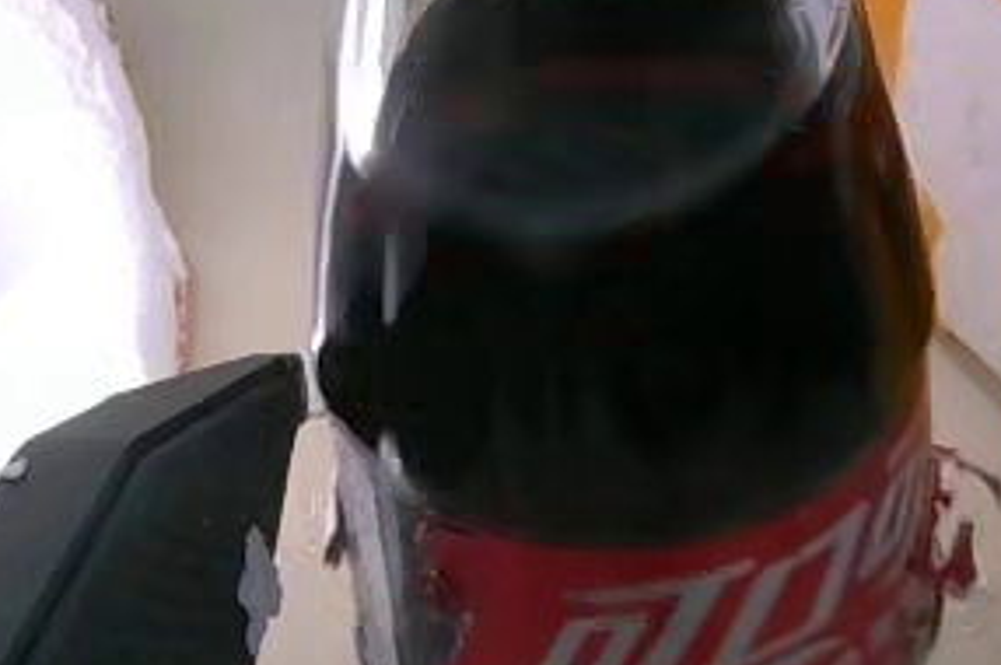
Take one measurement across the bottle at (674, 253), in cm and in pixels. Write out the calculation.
True span ~ 4.7 cm
Endpoints: (325, 272), (922, 240)
Span in pixels = sqrt((922 - 325)**2 + (272 - 240)**2) = 598 px
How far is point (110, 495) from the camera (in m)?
0.074
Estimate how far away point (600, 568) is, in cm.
10.6
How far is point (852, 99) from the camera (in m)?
0.102
